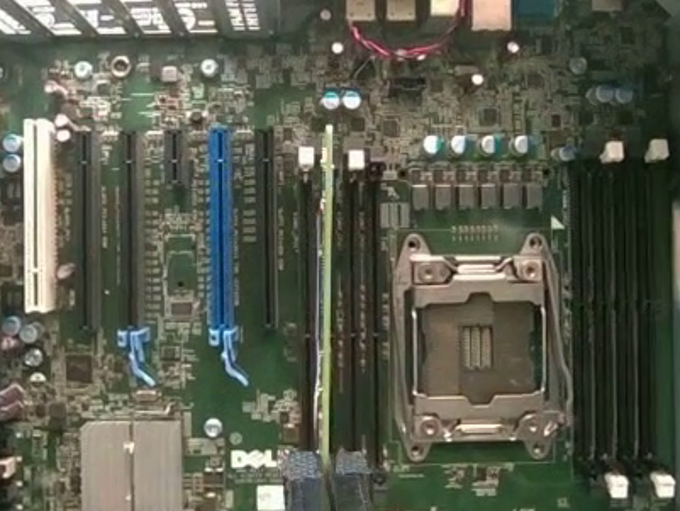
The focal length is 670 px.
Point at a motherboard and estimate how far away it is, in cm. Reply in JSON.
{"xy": [260, 250], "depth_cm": 30.5}
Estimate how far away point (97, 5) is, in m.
0.266
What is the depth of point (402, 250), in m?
0.304
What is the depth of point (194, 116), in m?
0.306
